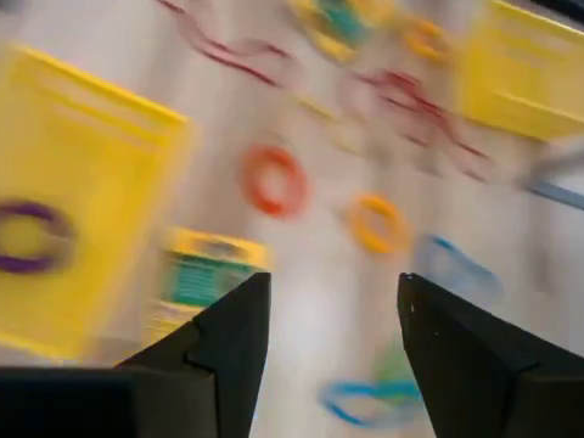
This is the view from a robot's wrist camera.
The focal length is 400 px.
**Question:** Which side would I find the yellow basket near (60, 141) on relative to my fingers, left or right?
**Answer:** Left.

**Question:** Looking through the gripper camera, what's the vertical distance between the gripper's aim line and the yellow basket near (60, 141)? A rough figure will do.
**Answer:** I'd say 0.01m up.

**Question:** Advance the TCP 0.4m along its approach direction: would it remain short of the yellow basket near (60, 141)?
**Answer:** Nope.

